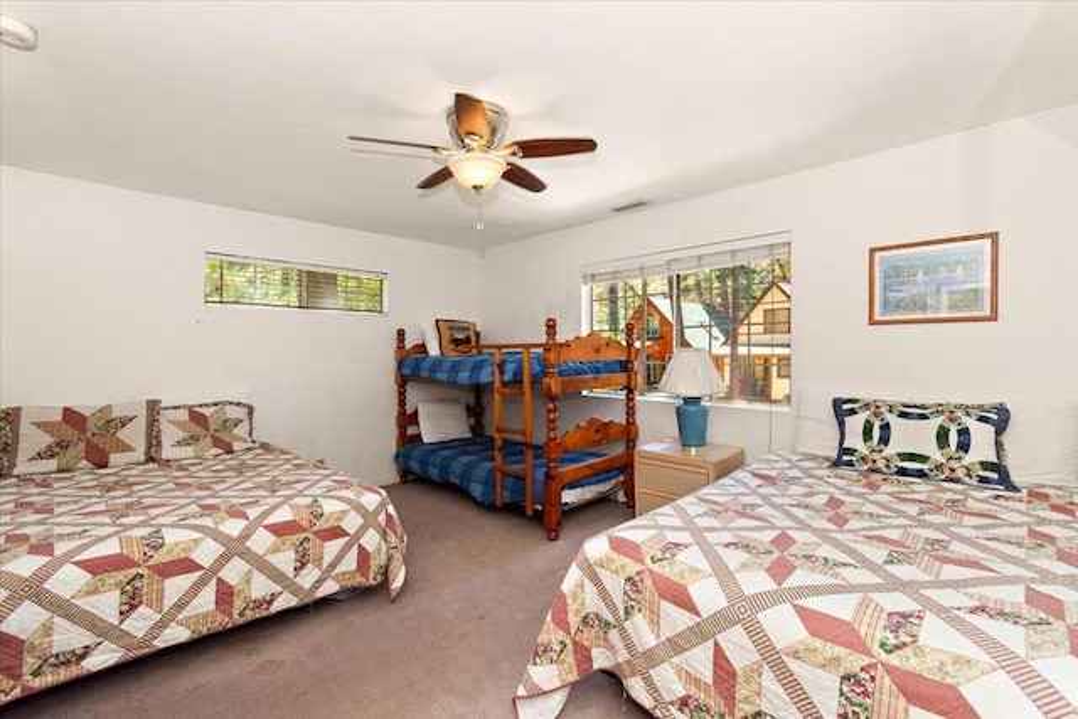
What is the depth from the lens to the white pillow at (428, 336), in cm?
443.0
